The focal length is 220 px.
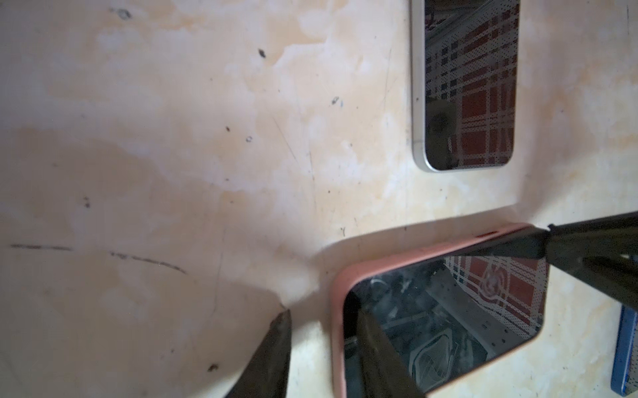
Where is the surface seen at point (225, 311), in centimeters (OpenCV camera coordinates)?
(-3.9, 4.3, 8.9)

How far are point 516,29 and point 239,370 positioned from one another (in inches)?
8.48

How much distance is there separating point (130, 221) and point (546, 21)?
0.847 ft

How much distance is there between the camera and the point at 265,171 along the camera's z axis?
0.300 ft

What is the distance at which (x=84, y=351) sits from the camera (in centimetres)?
7.4

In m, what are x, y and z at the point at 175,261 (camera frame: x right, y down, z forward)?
(-0.054, 0.022, 0.082)

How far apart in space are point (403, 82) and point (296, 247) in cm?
9.2

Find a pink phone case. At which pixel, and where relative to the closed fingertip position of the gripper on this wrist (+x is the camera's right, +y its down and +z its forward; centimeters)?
(336,310), offset (0.7, -0.3, 0.6)

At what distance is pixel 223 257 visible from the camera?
8.8cm

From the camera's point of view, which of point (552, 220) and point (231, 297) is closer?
point (231, 297)

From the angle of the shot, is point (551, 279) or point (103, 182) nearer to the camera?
point (103, 182)

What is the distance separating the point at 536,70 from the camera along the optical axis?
151mm

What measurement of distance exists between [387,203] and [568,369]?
0.774 feet

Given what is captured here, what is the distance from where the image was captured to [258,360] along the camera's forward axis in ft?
0.218

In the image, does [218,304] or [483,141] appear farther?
[483,141]

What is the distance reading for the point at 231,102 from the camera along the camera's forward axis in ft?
0.281

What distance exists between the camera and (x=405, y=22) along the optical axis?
0.363ft

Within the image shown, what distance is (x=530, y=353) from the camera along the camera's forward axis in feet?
0.555
